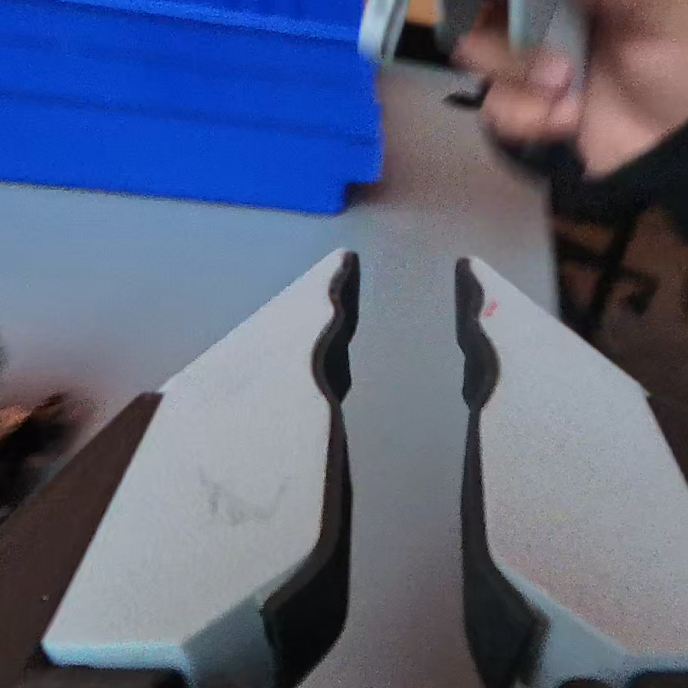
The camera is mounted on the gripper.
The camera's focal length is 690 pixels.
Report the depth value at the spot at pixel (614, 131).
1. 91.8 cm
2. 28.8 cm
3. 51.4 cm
2
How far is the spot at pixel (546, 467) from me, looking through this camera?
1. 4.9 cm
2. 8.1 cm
2
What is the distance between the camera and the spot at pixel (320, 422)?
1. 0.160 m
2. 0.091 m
2
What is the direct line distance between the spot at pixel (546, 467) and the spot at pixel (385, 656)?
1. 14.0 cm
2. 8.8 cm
1
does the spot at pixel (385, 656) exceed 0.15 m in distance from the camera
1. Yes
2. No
1
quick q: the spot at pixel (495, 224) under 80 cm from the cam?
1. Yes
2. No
1
